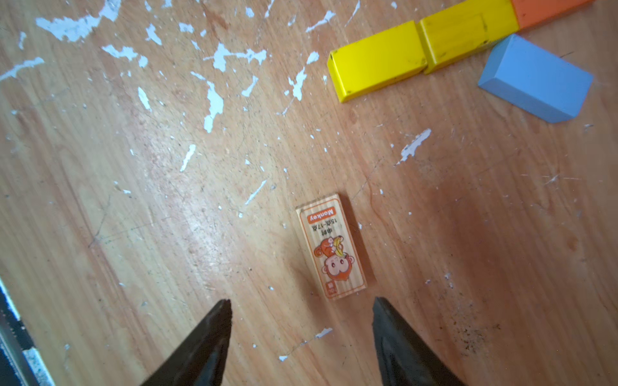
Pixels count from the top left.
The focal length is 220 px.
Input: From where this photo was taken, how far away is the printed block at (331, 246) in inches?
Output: 5.7in or so.
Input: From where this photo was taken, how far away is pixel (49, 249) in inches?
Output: 5.9in or so.
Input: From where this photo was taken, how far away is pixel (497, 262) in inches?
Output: 6.2in or so.
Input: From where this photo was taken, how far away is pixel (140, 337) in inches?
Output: 6.1in or so.
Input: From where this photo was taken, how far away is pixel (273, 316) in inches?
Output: 6.1in or so.
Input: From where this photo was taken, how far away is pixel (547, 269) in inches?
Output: 6.3in or so.
